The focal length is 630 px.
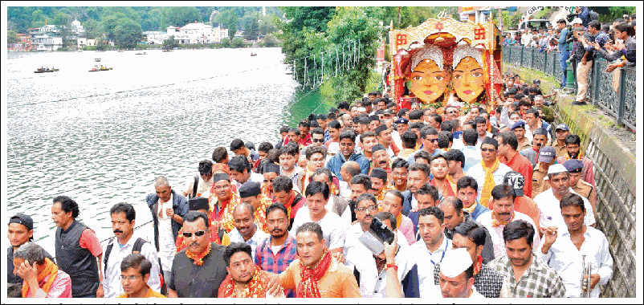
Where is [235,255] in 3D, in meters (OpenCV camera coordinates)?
(-0.54, 0.65, 3.98)

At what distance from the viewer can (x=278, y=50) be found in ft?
248

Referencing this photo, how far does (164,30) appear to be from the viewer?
59.9 meters

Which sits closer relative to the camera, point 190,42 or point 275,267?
point 275,267

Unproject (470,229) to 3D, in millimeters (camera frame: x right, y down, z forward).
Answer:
(965, 500, 4113)

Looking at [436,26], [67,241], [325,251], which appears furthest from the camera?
[436,26]

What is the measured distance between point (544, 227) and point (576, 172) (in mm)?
1215

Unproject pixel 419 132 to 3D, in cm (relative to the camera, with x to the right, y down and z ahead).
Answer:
(123, -25, 796)

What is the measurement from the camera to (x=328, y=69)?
24.4 meters

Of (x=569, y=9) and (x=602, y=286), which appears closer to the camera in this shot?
(x=602, y=286)

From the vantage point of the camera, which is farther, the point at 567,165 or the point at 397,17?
the point at 397,17

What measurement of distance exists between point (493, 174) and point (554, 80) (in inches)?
357

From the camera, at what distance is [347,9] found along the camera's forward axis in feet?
71.2

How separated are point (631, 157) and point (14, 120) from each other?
24.0 metres

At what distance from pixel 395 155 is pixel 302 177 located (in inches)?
74.7

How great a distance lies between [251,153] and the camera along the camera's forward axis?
8.57m

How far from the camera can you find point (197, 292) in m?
4.25

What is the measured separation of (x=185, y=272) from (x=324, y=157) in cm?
294

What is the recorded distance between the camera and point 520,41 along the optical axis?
2219 cm

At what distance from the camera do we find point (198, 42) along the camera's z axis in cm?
6519

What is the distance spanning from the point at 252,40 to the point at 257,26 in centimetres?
524

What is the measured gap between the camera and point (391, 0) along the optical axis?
2990 mm

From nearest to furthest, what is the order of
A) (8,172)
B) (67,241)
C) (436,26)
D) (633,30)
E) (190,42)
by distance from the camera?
(67,241), (633,30), (436,26), (8,172), (190,42)
